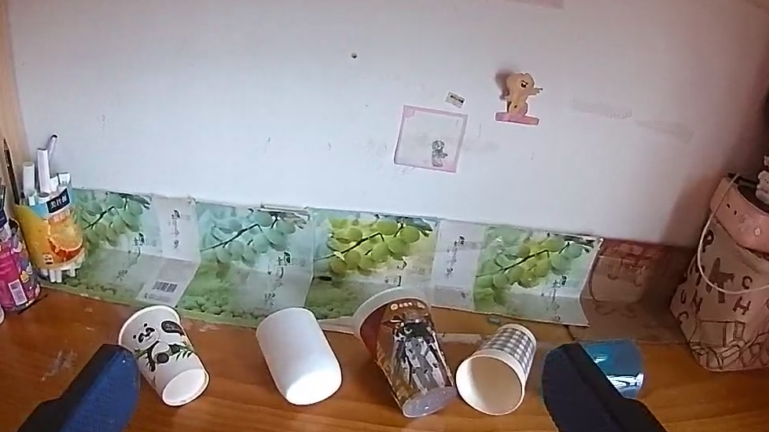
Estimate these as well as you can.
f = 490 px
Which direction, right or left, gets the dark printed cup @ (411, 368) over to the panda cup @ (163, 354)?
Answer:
Left.
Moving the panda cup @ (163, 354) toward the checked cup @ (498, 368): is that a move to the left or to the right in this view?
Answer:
Right.
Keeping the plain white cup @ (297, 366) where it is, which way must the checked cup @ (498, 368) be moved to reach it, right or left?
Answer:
Left.
